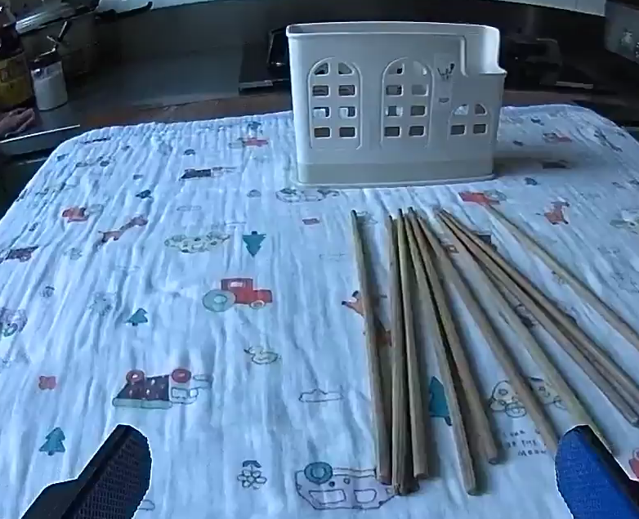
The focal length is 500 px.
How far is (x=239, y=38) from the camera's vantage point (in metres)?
1.15

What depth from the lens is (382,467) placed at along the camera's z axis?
0.705ft

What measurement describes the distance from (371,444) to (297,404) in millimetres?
46

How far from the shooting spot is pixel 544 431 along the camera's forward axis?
0.22 m

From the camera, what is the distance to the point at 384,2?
1.14m

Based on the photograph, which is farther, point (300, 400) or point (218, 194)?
point (218, 194)

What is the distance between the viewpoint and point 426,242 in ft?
1.22

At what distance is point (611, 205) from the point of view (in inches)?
16.58

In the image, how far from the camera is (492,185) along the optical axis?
45.8 cm

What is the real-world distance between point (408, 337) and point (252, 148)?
33.8 cm

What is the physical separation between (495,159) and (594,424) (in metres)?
0.35

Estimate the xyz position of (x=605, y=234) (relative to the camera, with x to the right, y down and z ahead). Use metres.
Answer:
(0.241, -0.024, 0.377)

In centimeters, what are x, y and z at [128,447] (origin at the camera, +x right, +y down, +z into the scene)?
(-4.2, 4.0, 9.8)

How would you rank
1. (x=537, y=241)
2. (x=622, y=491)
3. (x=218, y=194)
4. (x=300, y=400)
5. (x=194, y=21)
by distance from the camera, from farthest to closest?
1. (x=194, y=21)
2. (x=218, y=194)
3. (x=537, y=241)
4. (x=300, y=400)
5. (x=622, y=491)

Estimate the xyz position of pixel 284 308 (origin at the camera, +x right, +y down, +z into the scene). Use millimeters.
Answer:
(-22, 31, 316)

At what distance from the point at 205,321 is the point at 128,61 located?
103.1cm

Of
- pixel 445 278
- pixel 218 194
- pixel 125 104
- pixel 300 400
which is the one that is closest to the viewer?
pixel 300 400

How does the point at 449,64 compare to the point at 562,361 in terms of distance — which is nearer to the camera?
the point at 562,361

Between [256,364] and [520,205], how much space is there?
27.3cm

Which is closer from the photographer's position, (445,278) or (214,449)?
(214,449)

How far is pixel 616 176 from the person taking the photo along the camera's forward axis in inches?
19.05

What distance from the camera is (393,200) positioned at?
0.43 meters

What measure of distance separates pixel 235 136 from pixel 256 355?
0.36 meters
